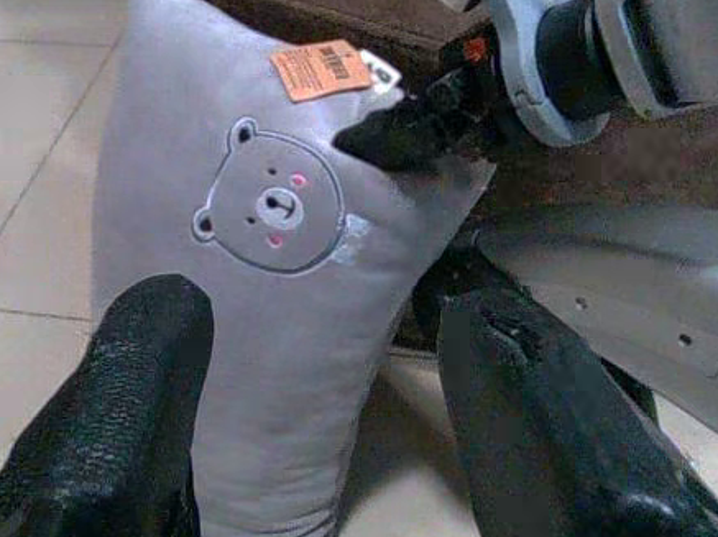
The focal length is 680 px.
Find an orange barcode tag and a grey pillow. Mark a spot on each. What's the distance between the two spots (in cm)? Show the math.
Orange barcode tag: pixel (319, 69), depth: about 38.4 cm
Grey pillow: pixel (224, 189), depth: about 39.4 cm
Offset in the image plane: about 8.7 cm
Depth offset = 39.4 - 38.4 = 1.0 cm
Distance = sqrt(offset in the image plane^2 + depth offset^2) = sqrt(8.7^2 + 1.0^2) = 8.8 cm
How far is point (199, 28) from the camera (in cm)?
42.2
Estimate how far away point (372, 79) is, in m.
0.383
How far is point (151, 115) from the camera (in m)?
0.426
